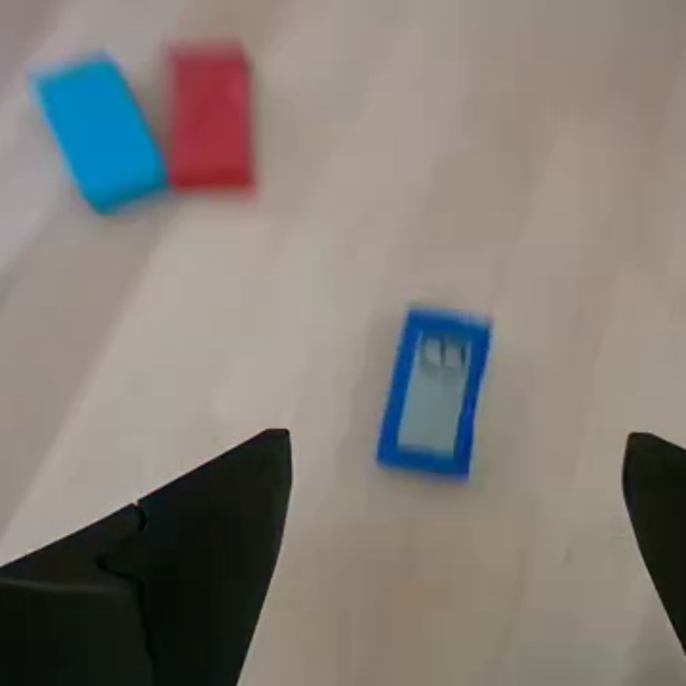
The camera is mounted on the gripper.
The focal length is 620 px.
> Left of the end effector or right of it, where's the block at (x=90, y=105)?
Left.
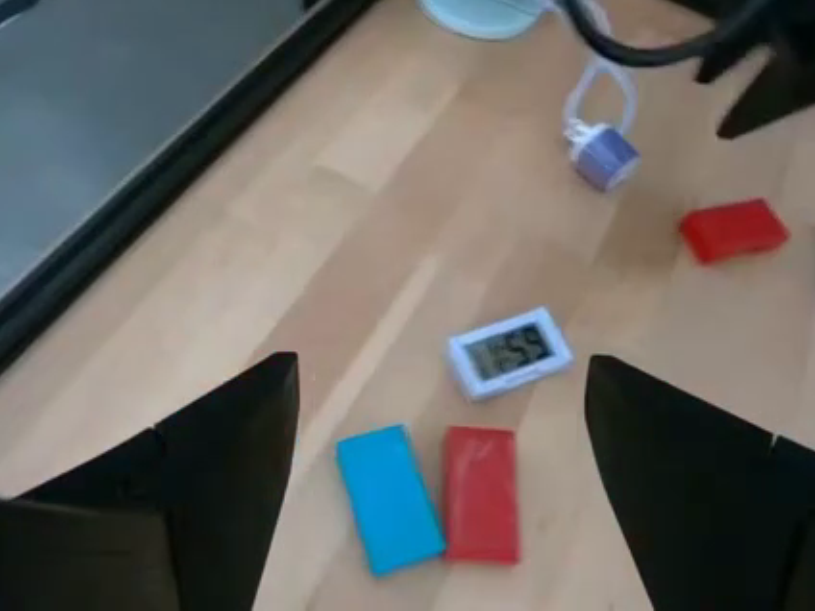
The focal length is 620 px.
> Left of the end effector or right of it, where's the block at (x=383, y=479)?
Left.
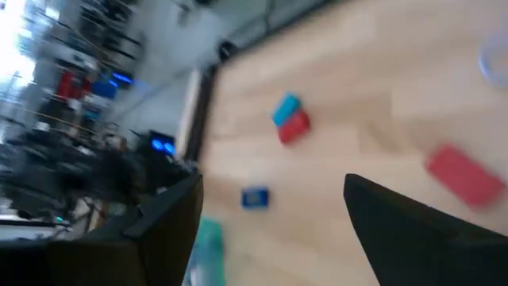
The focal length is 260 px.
> Left of the end effector or right of it, where's the block at (x=475, y=185)?
Right.
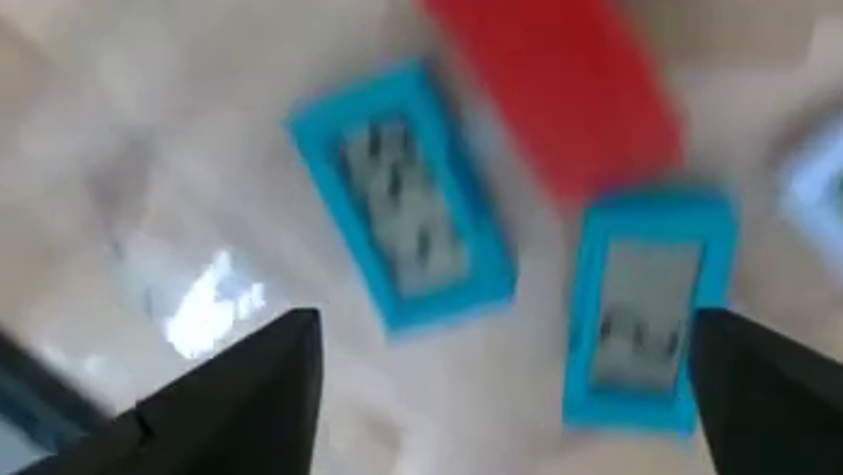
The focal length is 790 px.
> Left of the end effector or right of it, where's the grey number display at (x=388, y=175)?
Left.
